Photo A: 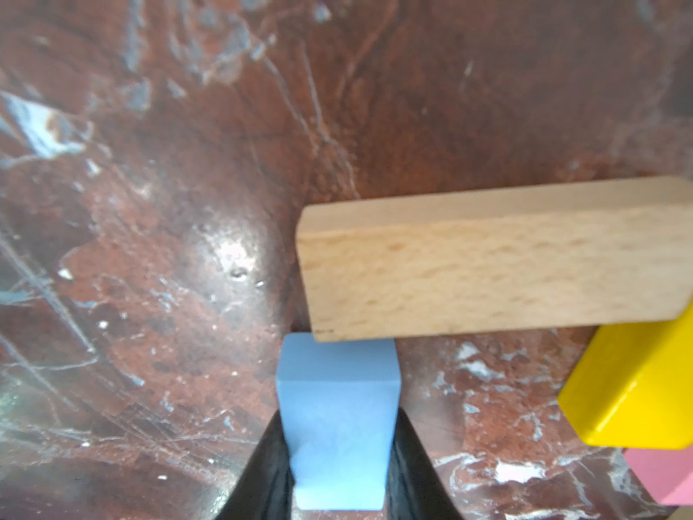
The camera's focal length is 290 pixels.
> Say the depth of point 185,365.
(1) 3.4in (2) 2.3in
(1) 3.4in
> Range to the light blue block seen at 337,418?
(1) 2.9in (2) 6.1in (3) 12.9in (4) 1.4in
(1) 2.9in
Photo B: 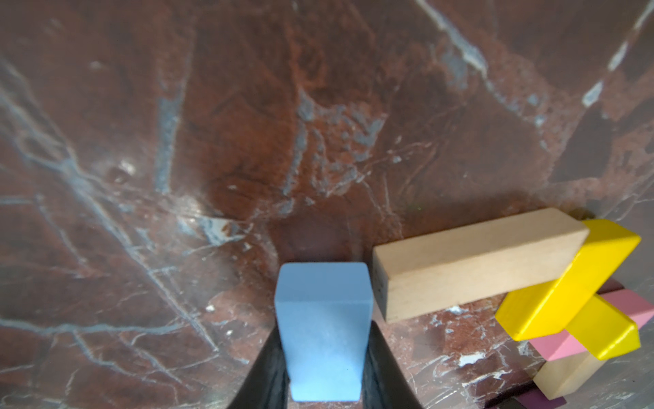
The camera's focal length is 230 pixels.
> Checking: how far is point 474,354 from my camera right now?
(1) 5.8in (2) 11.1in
(1) 5.8in
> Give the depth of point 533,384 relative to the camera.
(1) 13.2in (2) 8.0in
(2) 8.0in
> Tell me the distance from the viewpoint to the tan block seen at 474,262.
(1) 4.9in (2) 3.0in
(2) 3.0in
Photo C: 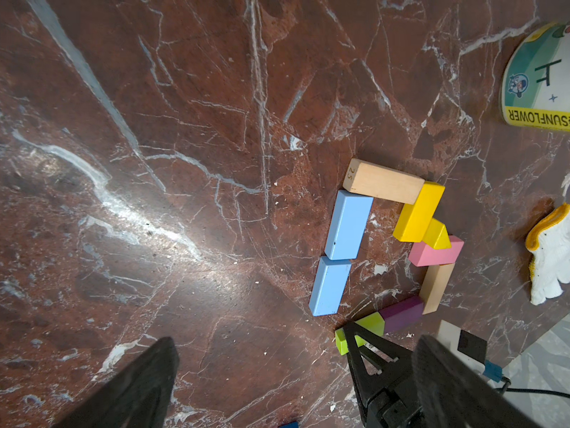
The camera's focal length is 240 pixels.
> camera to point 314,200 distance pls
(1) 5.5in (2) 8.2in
(2) 8.2in
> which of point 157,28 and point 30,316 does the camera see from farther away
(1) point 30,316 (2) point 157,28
(1) point 30,316
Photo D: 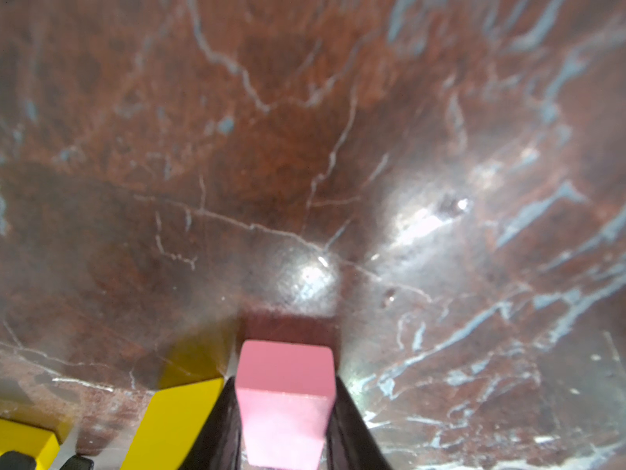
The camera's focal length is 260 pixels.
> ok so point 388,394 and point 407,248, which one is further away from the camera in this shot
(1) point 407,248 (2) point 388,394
(2) point 388,394
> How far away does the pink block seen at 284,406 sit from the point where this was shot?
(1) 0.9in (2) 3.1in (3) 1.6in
(2) 3.1in
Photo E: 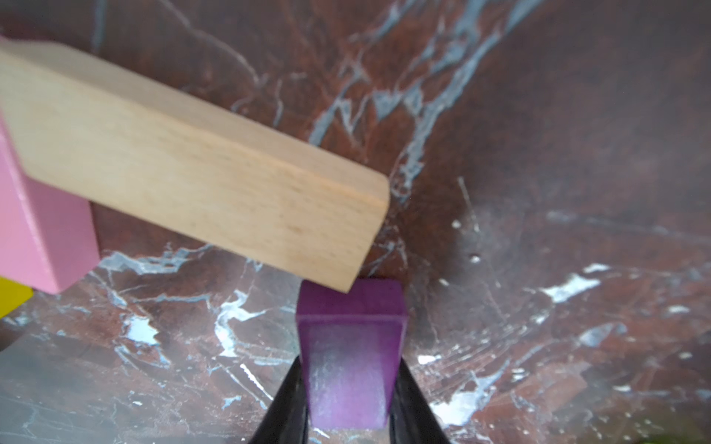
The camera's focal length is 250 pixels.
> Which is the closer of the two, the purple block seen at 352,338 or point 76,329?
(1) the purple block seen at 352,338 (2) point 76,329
(1) the purple block seen at 352,338
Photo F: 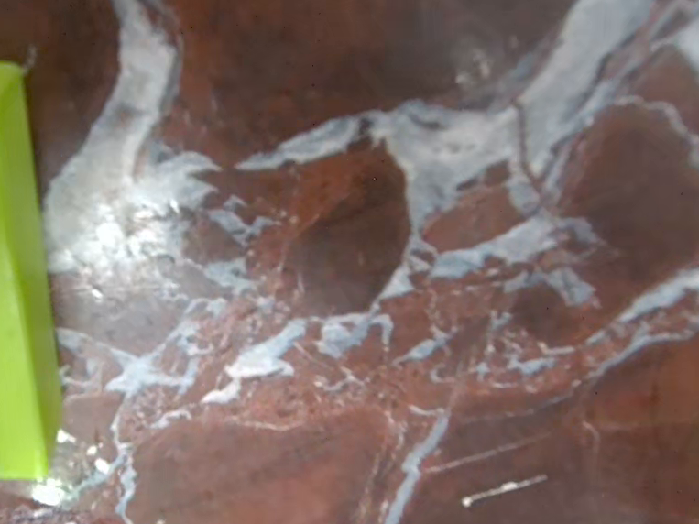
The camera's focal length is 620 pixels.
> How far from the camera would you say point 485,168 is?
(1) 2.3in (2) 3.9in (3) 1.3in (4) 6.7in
(2) 3.9in
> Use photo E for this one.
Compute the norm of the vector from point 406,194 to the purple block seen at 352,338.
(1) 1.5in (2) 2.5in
(1) 1.5in
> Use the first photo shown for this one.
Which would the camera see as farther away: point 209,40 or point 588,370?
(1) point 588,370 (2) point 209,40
(1) point 588,370
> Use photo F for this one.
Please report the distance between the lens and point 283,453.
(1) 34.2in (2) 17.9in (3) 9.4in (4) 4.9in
(4) 4.9in
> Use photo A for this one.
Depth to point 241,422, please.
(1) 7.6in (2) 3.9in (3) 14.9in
(2) 3.9in
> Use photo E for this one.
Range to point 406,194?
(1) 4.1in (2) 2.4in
(2) 2.4in
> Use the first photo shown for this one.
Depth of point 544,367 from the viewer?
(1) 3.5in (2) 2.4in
(1) 3.5in
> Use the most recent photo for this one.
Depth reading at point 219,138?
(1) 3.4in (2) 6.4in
(1) 3.4in
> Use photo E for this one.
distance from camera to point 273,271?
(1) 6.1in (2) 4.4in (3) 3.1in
(3) 3.1in
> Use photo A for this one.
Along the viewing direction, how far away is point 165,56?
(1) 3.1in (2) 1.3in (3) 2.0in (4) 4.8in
(3) 2.0in
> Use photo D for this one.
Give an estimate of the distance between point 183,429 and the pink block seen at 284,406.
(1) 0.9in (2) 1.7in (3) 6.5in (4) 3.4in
(2) 1.7in
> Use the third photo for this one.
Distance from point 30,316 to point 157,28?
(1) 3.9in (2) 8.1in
(2) 8.1in
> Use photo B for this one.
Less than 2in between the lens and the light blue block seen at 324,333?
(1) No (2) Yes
(1) No
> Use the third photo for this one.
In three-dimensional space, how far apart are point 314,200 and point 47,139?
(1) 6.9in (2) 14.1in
(1) 6.9in
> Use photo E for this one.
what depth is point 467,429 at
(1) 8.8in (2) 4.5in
(2) 4.5in
